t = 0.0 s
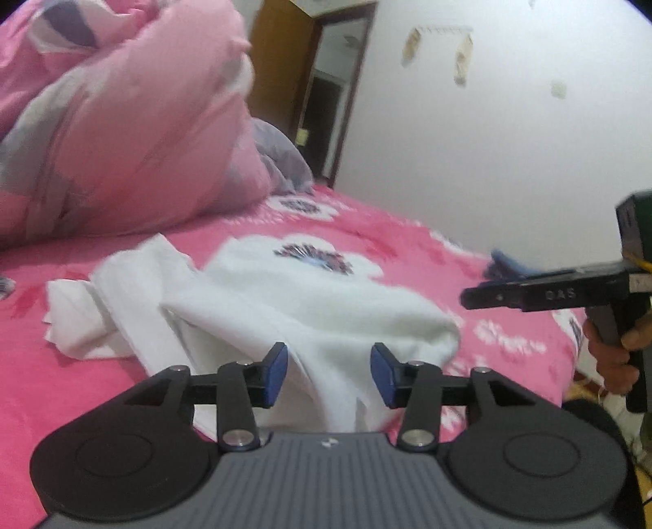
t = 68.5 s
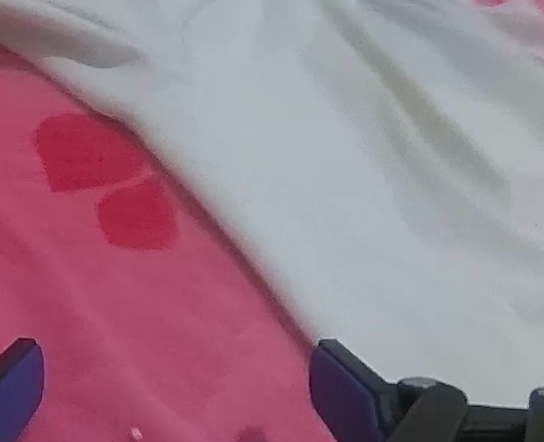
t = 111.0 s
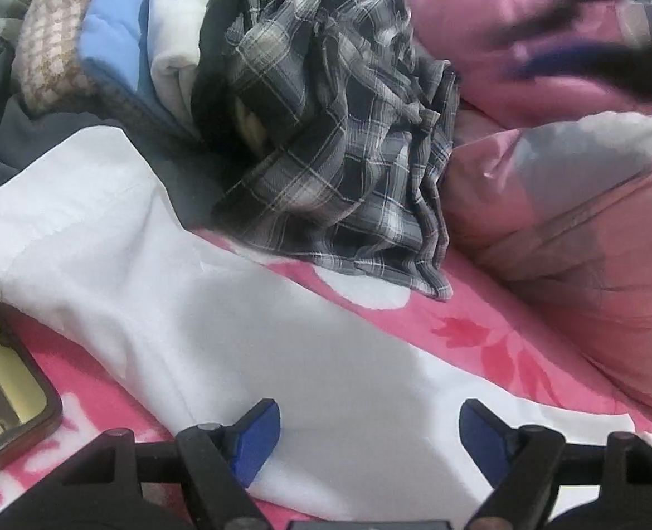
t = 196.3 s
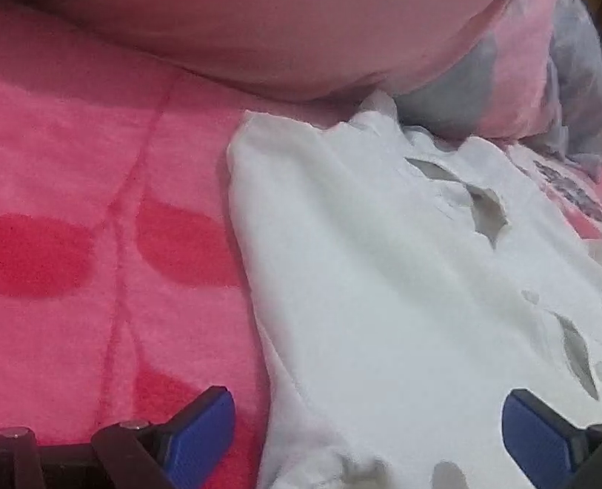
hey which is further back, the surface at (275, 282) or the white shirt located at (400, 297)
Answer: white shirt located at (400, 297)
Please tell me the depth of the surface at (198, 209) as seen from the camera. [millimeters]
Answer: 232
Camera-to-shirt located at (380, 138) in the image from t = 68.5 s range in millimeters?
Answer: 317
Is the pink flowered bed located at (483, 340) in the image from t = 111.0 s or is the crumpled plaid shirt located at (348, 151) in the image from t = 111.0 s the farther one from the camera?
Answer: pink flowered bed
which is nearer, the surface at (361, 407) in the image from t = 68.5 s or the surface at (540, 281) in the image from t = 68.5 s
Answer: surface at (361, 407) in the image from t = 68.5 s
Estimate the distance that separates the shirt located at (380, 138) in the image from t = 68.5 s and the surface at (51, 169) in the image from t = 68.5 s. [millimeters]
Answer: 171
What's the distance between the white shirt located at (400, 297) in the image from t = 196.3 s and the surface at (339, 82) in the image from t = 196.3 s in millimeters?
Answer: 194
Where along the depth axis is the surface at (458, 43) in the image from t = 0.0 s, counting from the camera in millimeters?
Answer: 1247
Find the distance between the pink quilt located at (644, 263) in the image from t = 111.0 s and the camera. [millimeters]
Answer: 327
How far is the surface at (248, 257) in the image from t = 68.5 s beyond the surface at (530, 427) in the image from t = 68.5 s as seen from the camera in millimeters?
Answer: 148
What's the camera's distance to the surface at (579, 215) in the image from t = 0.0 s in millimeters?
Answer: 1008
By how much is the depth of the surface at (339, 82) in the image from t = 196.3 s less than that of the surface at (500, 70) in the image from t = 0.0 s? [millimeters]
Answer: 759
